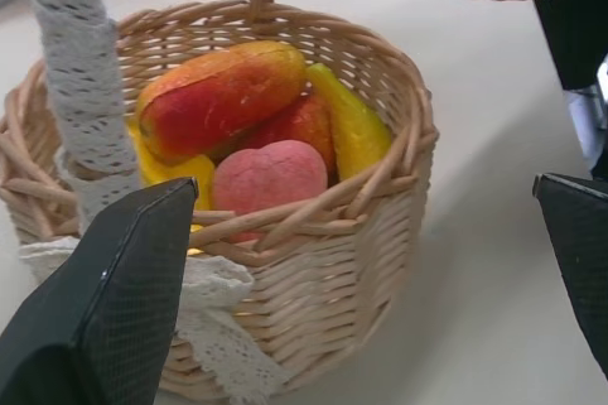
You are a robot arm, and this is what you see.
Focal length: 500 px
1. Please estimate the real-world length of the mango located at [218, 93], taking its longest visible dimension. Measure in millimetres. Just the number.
97
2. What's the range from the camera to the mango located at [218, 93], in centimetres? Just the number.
24.7
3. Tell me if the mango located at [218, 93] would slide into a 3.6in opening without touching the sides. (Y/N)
Y
